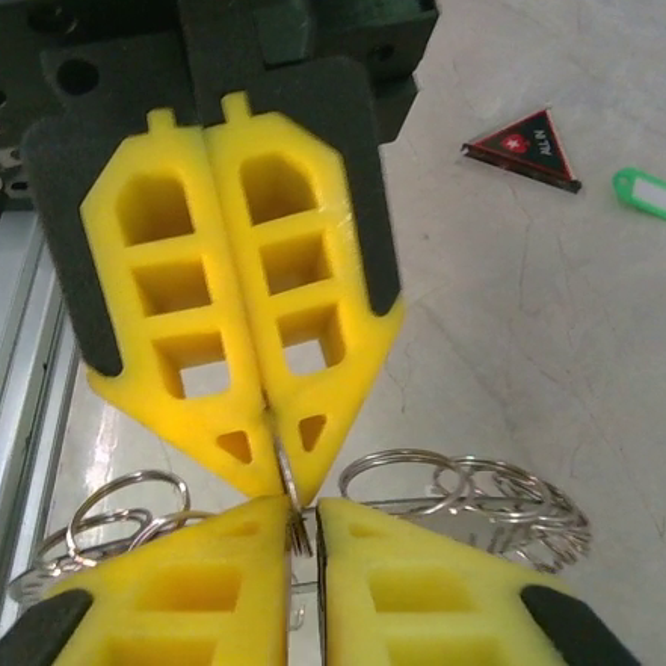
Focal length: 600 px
Q: A cursor meant for the black triangular tag seen at <526, 148> was placed on the green-tagged key seen at <641, 189> by mistake. Which direction, as seen in this photo, corrects it: right or left?
A: left
B: right
A: A
Q: Suppose a caption reads 'the black triangular tag seen at <526, 148> appears on the right side of the green-tagged key seen at <641, 189>'. Is the caption in error?
A: no
B: yes
A: B
